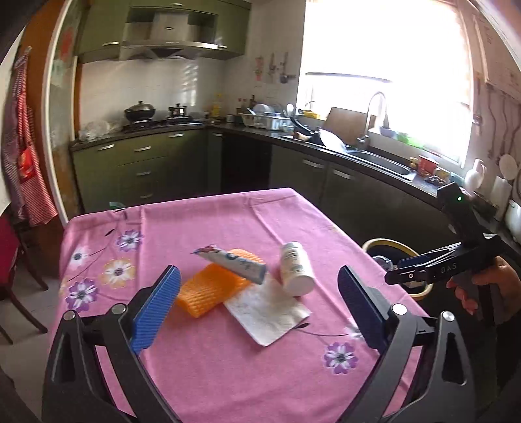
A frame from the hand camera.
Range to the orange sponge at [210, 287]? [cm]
about 25.5 cm
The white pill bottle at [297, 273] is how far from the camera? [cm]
about 26.4 cm
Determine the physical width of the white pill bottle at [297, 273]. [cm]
about 4.5 cm
